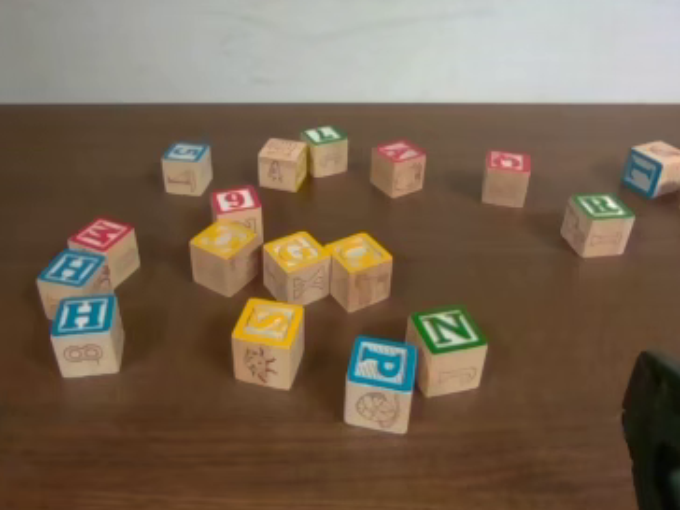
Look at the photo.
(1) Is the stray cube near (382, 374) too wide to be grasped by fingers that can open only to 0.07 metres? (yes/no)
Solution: No
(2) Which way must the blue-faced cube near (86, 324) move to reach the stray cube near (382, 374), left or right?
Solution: Right
